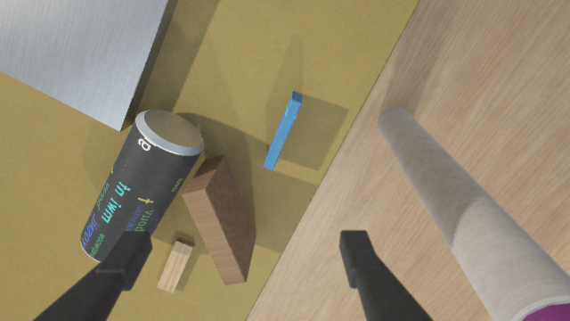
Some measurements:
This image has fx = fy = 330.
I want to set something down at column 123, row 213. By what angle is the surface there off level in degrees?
2

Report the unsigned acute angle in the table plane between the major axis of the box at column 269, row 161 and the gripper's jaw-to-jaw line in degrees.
69

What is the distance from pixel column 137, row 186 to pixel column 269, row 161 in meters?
0.10

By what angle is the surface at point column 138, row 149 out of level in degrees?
24

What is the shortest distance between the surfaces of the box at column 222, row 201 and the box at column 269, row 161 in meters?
0.04

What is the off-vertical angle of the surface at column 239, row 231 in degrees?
0

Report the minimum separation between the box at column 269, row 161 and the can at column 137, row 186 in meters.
0.05

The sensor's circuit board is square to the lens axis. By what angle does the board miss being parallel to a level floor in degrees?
25

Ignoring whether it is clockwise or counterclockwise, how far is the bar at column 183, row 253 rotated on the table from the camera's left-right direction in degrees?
65

